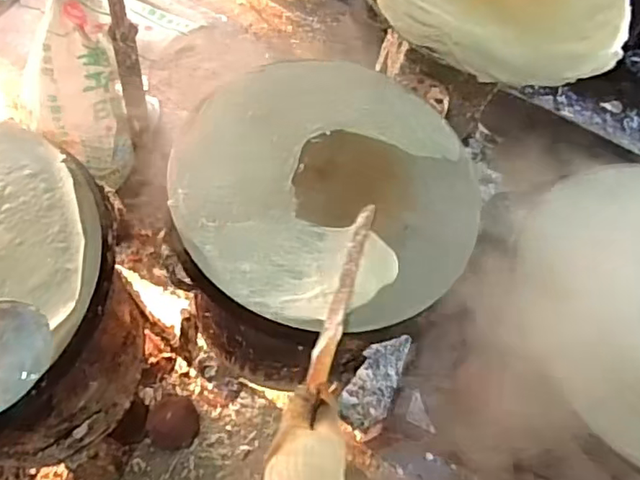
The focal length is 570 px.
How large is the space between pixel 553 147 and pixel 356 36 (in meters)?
0.81

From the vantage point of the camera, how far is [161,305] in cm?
148.1

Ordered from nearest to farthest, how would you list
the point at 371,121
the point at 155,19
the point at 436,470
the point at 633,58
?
the point at 371,121
the point at 155,19
the point at 436,470
the point at 633,58

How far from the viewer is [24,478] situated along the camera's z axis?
1270mm

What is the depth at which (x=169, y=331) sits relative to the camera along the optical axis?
57.95 inches

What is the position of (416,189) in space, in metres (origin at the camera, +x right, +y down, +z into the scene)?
(0.121, -0.065, 0.729)

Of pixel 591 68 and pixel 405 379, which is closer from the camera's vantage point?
pixel 591 68

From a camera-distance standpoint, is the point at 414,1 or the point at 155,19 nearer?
the point at 414,1

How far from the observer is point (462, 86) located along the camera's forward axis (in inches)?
41.29

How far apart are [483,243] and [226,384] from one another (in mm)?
711

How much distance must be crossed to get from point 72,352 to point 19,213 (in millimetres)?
184

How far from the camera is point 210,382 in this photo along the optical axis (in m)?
1.41

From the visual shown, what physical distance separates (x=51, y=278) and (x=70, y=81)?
730 mm

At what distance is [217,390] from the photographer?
140.5 centimetres

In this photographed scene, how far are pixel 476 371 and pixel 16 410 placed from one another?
2.717 feet

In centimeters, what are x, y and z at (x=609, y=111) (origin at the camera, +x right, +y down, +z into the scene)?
(86.6, -39.3, 176.6)

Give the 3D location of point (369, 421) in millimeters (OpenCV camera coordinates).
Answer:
(115, 438, 1452)

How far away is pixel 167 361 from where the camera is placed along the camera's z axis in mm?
1427

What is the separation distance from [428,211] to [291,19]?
1.58 meters

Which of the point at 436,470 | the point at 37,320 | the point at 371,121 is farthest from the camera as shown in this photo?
the point at 436,470

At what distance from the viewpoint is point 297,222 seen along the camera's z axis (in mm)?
689

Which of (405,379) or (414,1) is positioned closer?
(414,1)

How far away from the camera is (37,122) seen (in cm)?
128.9
